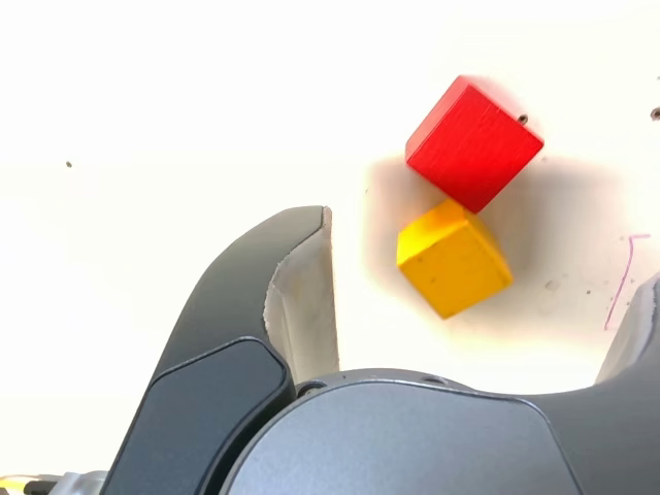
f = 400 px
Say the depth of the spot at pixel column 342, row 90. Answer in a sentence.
The depth of the spot at pixel column 342, row 90 is 19.9 centimeters.
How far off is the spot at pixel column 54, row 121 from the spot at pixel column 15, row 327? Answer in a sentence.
The distance from the spot at pixel column 15, row 327 to the spot at pixel column 54, row 121 is 19.6 centimeters.
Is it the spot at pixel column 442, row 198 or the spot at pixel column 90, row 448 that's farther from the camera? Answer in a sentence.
Of the spot at pixel column 442, row 198 and the spot at pixel column 90, row 448, the more remote from the camera is the spot at pixel column 90, row 448.
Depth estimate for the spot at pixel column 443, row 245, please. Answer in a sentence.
The camera is separated from the spot at pixel column 443, row 245 by 18.8 centimeters.
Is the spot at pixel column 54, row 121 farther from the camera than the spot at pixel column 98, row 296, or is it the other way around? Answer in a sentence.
Of the spot at pixel column 54, row 121 and the spot at pixel column 98, row 296, the more distant from the viewpoint is the spot at pixel column 98, row 296.
